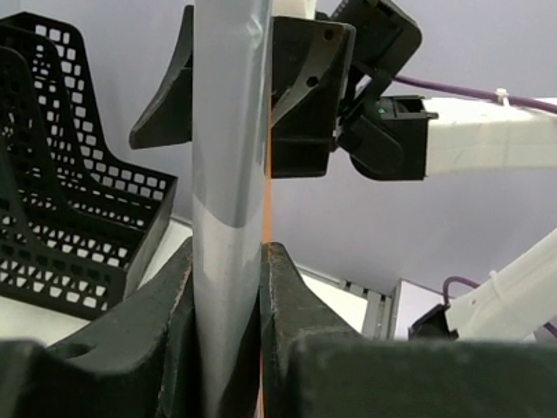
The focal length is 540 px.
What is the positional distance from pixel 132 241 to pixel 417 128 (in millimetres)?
473

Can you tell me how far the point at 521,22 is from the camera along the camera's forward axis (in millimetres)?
718

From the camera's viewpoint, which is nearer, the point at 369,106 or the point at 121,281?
the point at 369,106

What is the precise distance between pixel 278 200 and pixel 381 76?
47.4 centimetres

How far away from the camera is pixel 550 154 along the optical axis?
0.452 m

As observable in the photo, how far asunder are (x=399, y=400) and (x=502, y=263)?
89.7cm

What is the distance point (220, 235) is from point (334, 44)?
0.271 m

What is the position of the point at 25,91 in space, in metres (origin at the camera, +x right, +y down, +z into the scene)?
(-0.290, -0.135, 0.602)

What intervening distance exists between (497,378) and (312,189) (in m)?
0.845

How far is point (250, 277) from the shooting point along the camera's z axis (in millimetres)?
102

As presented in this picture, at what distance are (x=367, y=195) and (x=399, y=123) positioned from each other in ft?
1.387

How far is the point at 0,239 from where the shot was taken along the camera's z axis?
609 mm

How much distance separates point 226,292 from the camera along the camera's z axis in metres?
0.100

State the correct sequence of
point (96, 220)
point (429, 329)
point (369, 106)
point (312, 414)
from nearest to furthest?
point (312, 414), point (369, 106), point (429, 329), point (96, 220)

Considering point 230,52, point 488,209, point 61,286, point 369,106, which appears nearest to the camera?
point 230,52

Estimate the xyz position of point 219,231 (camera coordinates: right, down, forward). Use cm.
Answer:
(-1.1, 0.4, 9.7)

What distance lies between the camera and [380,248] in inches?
35.09

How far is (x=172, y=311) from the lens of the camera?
0.306 feet

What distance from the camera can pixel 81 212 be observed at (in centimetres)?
76.3

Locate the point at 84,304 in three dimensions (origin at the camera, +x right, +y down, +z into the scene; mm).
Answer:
(-234, 115, 645)

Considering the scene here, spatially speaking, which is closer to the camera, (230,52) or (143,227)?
(230,52)

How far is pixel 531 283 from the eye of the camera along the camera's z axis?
20.45 inches

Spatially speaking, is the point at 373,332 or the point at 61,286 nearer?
the point at 61,286
